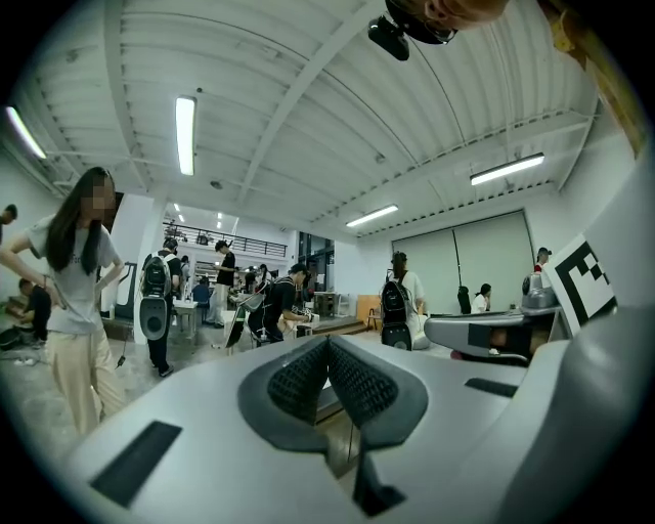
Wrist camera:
### Which one is closer up, point (358,140) or point (277,261)? Tell me briefly.
Point (358,140), it seems.

### Is it point (320,278) or point (308,122) that's closer to the camera? Tell me briefly.
Point (308,122), it seems.

### If I'm looking through this camera, how far away is point (194,232)? Answer in a sentence.
The depth is 5.22 meters.

### Please tell me the depth of point (407,125) as seen from the camera. Tell me briefly.
Looks like 1.38 meters.

